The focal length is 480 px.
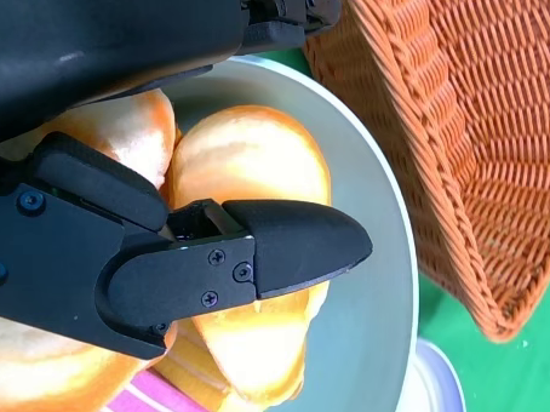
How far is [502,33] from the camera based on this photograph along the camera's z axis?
34.2 cm

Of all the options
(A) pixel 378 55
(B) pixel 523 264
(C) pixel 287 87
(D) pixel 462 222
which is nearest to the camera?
(C) pixel 287 87

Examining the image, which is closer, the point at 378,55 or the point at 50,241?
the point at 50,241

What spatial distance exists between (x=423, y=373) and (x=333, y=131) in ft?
0.81

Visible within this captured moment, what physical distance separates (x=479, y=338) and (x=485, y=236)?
12.4cm

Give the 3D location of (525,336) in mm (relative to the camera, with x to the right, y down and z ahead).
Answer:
(244, 127, 478)

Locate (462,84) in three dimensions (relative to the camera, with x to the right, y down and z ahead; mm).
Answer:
(146, -96, 371)

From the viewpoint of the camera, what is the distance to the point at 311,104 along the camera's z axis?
18.4 cm

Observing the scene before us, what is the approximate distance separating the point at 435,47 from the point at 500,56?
4.7 cm

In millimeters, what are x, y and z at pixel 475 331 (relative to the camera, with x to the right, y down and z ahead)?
(173, 108, 422)

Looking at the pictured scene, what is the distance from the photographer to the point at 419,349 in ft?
1.17

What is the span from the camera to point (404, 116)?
8.87 inches

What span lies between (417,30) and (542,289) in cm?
19.7

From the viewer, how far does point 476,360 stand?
426 mm

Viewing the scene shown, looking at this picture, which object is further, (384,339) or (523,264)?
(523,264)

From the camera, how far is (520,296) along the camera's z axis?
1.007 ft

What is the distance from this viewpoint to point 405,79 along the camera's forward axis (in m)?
0.22

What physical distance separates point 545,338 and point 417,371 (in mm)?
226

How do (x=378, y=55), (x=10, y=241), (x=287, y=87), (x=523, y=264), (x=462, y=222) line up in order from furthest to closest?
(x=523, y=264), (x=462, y=222), (x=378, y=55), (x=287, y=87), (x=10, y=241)

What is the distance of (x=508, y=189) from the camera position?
37.8 cm

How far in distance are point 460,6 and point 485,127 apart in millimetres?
97

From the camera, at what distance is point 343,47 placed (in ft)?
0.82

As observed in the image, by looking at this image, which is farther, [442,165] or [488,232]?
[488,232]
